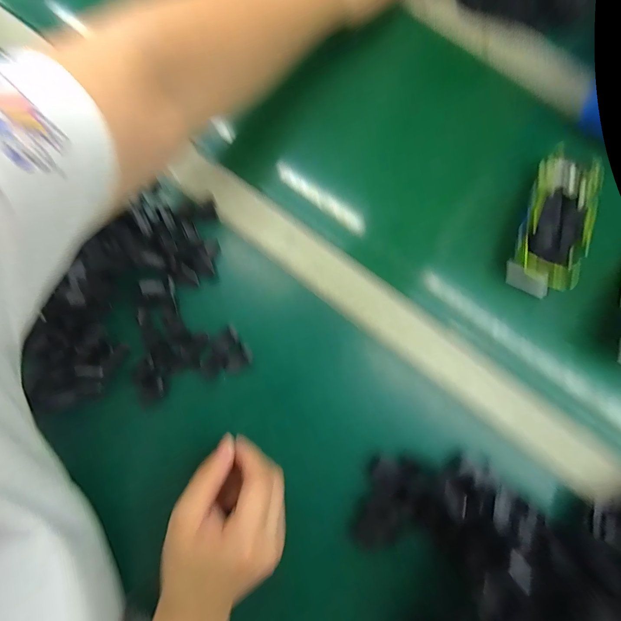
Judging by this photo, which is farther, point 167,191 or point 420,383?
point 420,383

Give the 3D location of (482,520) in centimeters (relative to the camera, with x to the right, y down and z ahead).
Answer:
(13.3, 16.2, 24.0)

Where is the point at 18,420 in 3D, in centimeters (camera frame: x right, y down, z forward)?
(-17.6, 6.7, 18.8)

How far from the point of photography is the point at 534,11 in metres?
0.34

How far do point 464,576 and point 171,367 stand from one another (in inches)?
11.00

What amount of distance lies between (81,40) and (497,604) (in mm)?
442

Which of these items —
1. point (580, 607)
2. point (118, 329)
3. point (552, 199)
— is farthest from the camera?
point (552, 199)

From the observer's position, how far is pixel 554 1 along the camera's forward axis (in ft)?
1.10

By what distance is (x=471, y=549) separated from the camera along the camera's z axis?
232 mm

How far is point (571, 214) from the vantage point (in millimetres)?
304

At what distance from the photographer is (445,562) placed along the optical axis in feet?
0.77

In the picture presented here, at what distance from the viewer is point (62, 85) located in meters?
0.17

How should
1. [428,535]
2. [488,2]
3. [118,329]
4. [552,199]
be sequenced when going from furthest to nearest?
[488,2] > [552,199] > [118,329] > [428,535]

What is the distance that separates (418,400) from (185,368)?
35.8 centimetres

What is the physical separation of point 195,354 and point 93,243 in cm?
13.3

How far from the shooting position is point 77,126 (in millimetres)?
176

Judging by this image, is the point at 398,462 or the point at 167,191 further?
the point at 167,191

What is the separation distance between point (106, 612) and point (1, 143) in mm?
296

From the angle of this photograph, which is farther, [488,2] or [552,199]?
[488,2]

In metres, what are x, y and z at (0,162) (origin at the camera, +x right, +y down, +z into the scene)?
(-0.152, -0.073, 0.153)

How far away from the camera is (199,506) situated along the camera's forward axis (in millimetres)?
219

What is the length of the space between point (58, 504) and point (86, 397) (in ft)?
0.28

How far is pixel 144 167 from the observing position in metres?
0.23
